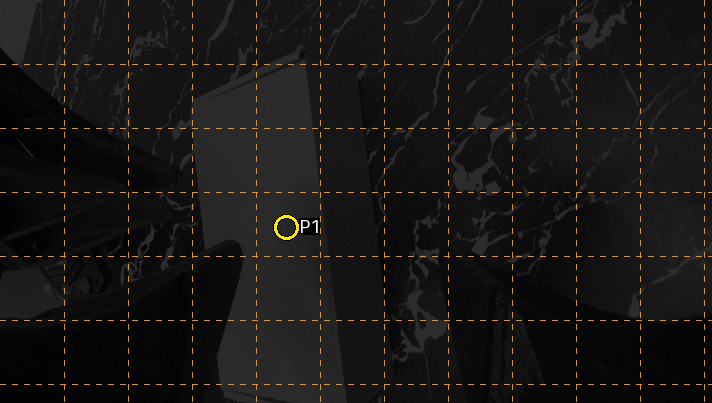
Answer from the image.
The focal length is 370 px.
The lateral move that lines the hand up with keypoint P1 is 2.8 centimeters to the left.
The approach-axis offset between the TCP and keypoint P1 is 2.8 centimeters.
